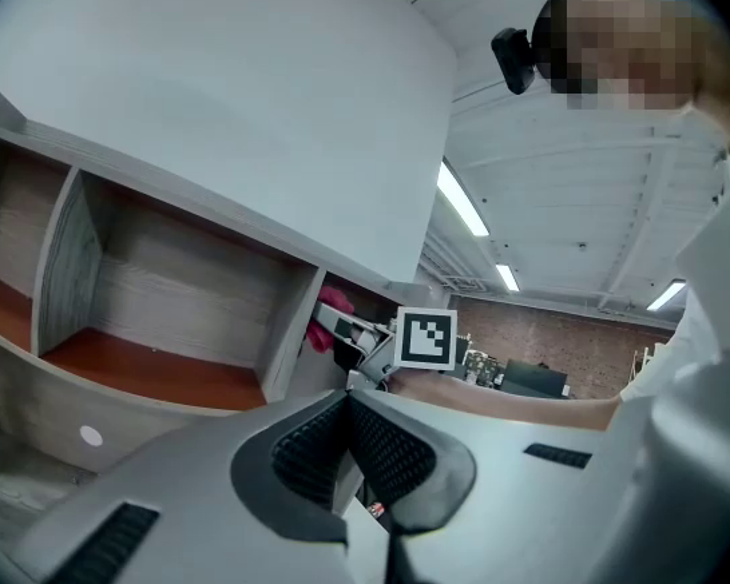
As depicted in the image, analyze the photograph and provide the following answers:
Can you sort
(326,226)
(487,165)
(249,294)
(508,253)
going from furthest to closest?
(508,253) → (487,165) → (326,226) → (249,294)

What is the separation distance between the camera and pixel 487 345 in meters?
4.530

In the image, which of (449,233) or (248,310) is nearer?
(248,310)

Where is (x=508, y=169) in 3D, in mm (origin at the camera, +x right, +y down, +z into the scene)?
(1440, -1210, 1584)

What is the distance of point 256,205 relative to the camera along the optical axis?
0.986ft

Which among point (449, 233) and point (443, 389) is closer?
point (443, 389)

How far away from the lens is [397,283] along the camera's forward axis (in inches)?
19.39

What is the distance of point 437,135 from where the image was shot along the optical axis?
614 mm

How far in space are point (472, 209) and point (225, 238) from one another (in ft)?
6.858

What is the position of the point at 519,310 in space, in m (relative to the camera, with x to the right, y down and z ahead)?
(3.753, 0.460, 4.253)

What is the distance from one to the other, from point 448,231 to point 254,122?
3.454 meters

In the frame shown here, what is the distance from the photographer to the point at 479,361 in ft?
7.060

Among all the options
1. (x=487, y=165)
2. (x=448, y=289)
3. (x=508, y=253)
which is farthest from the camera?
(x=448, y=289)

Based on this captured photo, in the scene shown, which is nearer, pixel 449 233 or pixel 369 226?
pixel 369 226

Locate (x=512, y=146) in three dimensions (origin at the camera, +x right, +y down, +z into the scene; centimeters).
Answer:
(131.8, -127.3, 132.2)

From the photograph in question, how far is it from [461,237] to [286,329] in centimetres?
358.6

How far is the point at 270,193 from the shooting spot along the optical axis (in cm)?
31.3

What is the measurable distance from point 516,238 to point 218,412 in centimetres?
361.3

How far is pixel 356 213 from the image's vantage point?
434mm

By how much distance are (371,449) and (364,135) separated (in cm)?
57.0

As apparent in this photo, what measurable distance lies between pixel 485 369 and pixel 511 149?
2308 millimetres

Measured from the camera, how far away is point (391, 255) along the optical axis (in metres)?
0.520

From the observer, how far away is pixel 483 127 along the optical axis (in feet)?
4.180
